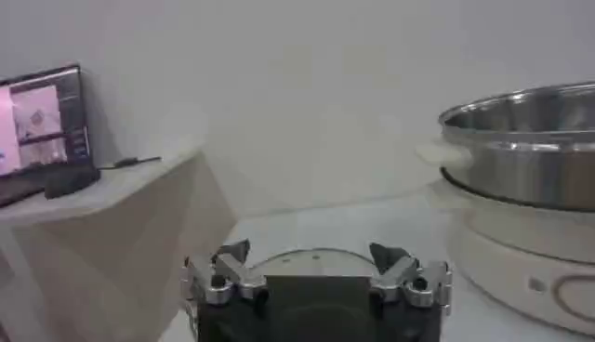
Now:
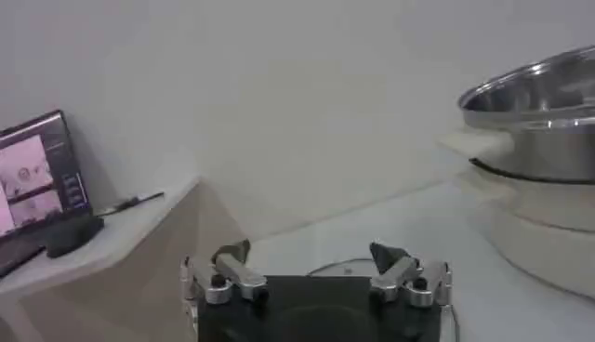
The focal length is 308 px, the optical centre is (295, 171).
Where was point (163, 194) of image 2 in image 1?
[160, 159]
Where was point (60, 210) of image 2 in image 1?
[64, 158]
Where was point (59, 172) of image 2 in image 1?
[68, 122]
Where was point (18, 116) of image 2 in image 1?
[38, 64]
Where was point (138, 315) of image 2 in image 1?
[123, 269]
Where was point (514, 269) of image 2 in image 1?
[464, 279]
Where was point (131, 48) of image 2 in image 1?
[152, 17]
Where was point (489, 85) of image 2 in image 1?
[474, 106]
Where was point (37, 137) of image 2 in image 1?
[53, 86]
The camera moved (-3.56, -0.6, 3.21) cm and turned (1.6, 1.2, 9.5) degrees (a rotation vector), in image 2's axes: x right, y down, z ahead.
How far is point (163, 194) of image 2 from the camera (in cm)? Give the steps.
Same point in image 1: (160, 159)
Lens distortion: small
Corrected for the turn = (160, 159) rotated by (-1.6, -1.2, -9.5) degrees = (153, 191)
Shift in x = 153 − 163 = -10 px
Pixels from centre = 153 − 295 = -142 px
Depth = (focal length × move right − pixels from centre × move ahead) ÷ shift = (308 × (-3.56) − (-142) × 3.21) ÷ (-10) = (-1096.48 − (-455.82)) ÷ (-10) = -640.66 ÷ (-10) = 64.1 cm
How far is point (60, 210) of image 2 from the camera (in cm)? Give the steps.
Same point in image 1: (64, 158)
Lens distortion: small
Corrected for the turn = (64, 158) rotated by (-1.6, -1.2, -9.5) degrees = (55, 206)
Shift in x = 55 − 60 = -5 px, too small to triangulate
Depth ≈ 68.8 cm
